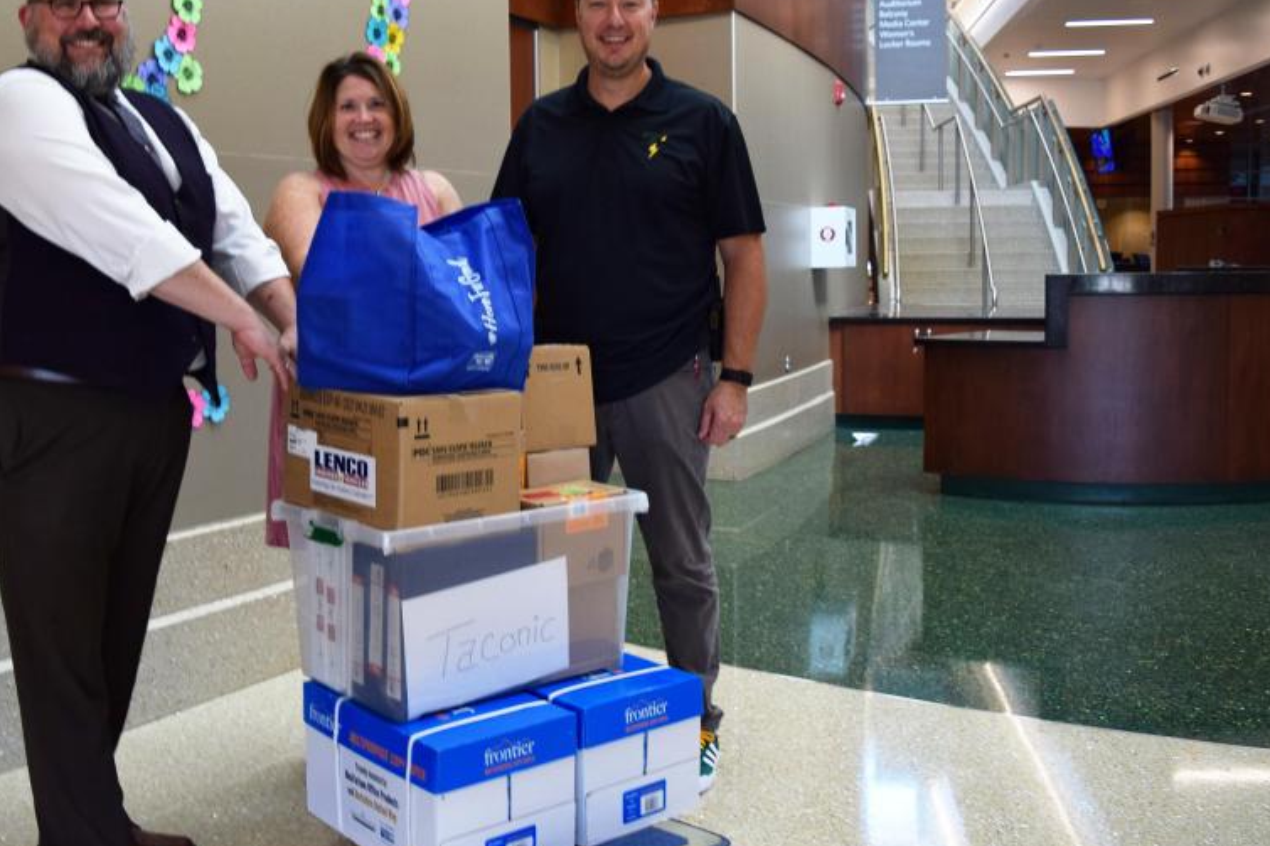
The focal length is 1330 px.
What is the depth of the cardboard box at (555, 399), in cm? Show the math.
Endpoints: (556, 344), (560, 451)
Actual size ≈ 19.2 cm
Size in pixels = √((560 − 556)² + (451 − 344)²) = 107 px
Distance = focal length × actual size ÷ size in pixels = 1330 × 19.2 ÷ 107 = 238.7 cm
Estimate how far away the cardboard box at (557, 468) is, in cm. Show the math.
Endpoints: (525, 472), (590, 463)
Actual size ≈ 11.7 cm
Size in pixels = √((590 − 525)² + (472 − 463)²) = 66 px
Distance = focal length × actual size ÷ size in pixels = 1330 × 11.7 ÷ 66 = 235.8 cm
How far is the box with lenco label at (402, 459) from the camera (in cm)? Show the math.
Endpoints: (284, 457), (524, 463)
Actual size ≈ 37.2 cm
Size in pixels = √((524 − 284)² + (463 − 457)²) = 240 px
Distance = focal length × actual size ÷ size in pixels = 1330 × 37.2 ÷ 240 = 206.2 cm
